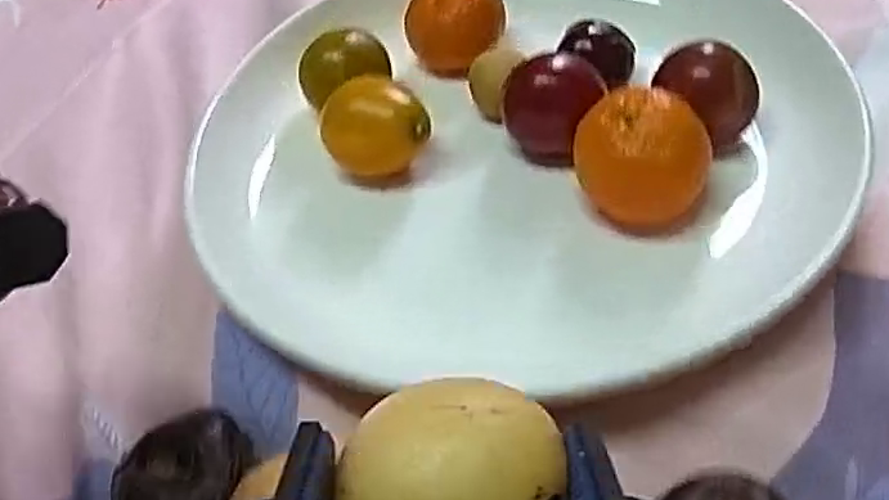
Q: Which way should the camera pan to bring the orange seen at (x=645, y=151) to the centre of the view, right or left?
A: Right
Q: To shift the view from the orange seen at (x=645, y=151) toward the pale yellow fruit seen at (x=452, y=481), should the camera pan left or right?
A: Left
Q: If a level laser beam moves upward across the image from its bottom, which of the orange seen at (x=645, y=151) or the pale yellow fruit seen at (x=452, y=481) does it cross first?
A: The pale yellow fruit
